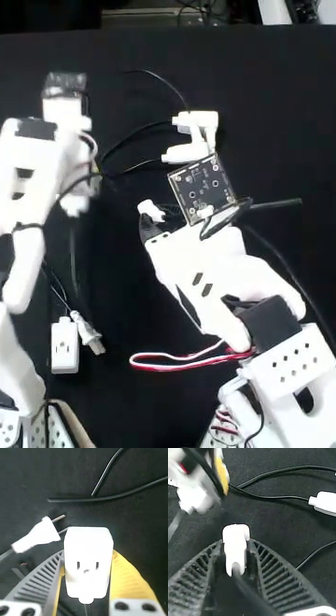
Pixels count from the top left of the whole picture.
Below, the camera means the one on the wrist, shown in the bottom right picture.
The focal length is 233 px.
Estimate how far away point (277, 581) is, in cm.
9.7
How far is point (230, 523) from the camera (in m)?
0.269
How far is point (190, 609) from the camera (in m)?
0.083
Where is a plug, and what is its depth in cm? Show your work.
Pixel: (235, 540)
Endpoints: (224, 550), (246, 550)
Apparent size = 246 - 224 = 22 px
Real size ≈ 1.2 cm
Distance from the camera = focal length × real size / apparent size = 233 × 1.2 / 22 = 12.7 cm
